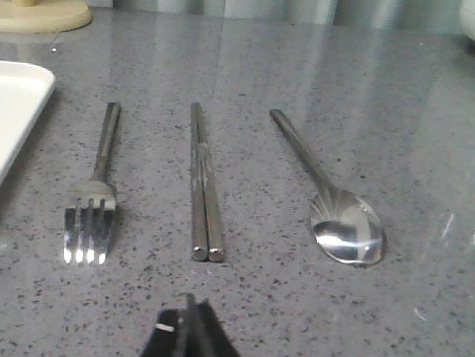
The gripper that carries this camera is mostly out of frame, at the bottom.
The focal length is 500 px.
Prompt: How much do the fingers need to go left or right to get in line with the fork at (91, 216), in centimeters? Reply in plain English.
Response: For the fork at (91, 216): 4.4 centimetres left.

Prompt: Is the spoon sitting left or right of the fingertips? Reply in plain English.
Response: The spoon? right.

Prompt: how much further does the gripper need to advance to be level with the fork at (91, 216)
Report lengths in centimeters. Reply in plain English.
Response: 11.3 centimetres or so.

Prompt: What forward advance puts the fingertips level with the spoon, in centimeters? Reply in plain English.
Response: I'd say 13.6 centimetres.

